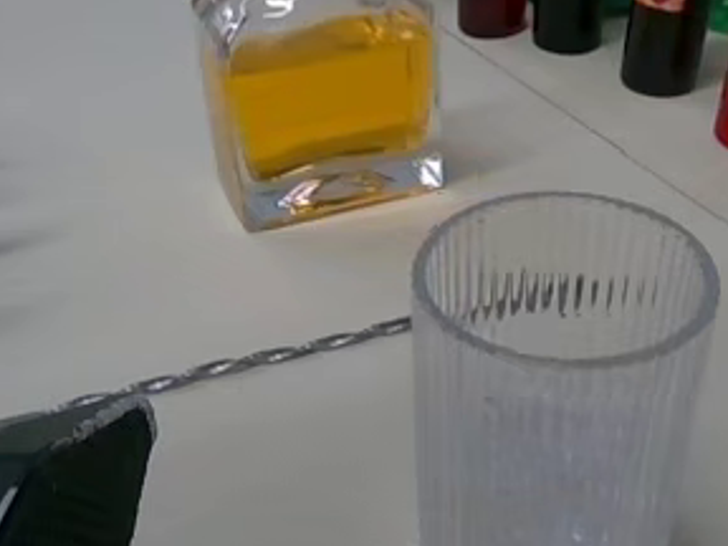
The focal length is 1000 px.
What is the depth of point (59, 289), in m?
0.380
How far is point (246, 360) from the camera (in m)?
0.342
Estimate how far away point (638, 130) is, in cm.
47.1
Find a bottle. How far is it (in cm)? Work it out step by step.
Pixel: (314, 44)
Endpoints: (203, 62), (433, 24)
Size in the image = √((433 − 203)² + (62 − 24)²) = 233 px
Real size ≈ 9.1 cm
Depth = focal length × real size ÷ size in the image = 1000 × 9.1 ÷ 233 = 39.1 cm
